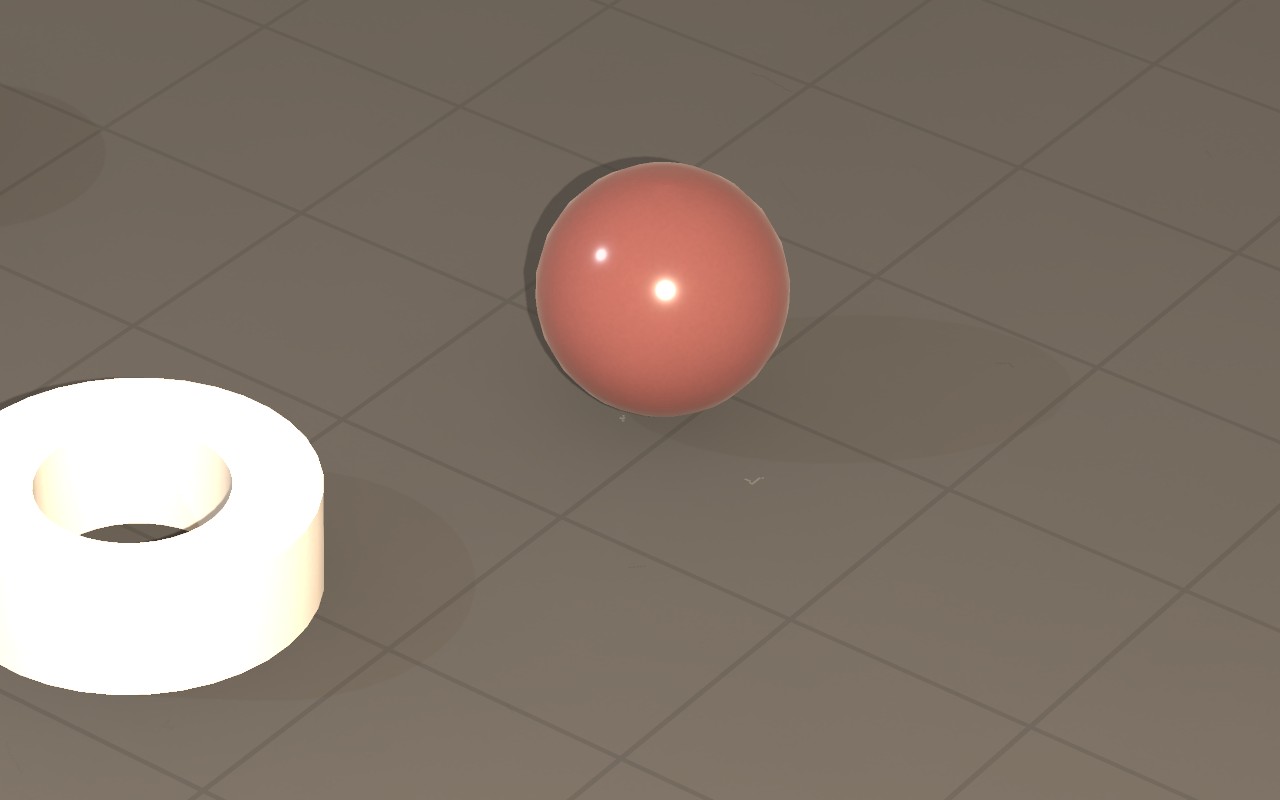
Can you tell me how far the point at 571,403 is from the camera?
98.9 centimetres

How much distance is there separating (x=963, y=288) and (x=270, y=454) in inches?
5.67

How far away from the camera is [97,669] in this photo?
3.005ft

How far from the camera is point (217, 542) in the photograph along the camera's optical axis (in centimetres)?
92.1

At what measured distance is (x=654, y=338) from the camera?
960 millimetres

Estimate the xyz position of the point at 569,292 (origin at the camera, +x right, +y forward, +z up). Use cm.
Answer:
(-1.2, 96.4, 1.8)

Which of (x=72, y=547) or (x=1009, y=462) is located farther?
(x=1009, y=462)

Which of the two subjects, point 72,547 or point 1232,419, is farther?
point 1232,419

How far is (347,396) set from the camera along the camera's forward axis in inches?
38.93

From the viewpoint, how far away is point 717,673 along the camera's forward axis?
92.7 cm

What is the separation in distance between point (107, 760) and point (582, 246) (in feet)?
0.409

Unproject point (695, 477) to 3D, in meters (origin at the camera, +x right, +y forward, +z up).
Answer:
(0.009, 0.971, -0.013)

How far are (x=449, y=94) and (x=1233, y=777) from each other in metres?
0.237

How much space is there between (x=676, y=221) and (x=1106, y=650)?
0.101 meters

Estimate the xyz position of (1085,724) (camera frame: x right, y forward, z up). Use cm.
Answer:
(7.0, 91.8, -5.1)

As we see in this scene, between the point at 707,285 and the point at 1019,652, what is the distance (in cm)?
8.2

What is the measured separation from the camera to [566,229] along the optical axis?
38.15 inches

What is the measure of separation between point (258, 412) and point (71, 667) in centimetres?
5.9

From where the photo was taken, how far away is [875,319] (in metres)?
1.012

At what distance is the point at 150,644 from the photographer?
91.3cm
